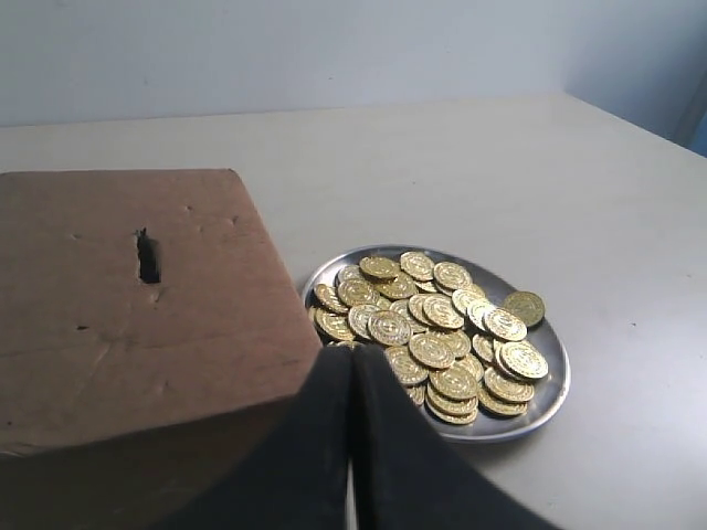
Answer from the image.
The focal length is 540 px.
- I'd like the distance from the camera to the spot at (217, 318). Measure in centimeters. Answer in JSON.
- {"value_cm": 24.0}
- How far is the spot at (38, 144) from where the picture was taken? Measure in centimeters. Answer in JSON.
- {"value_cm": 55.6}
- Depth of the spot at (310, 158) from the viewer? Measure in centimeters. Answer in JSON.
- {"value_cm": 64.4}
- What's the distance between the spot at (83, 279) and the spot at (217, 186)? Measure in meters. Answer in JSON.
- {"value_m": 0.110}
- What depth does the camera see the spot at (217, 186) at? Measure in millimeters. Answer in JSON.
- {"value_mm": 336}
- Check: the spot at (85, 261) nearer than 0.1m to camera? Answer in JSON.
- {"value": false}
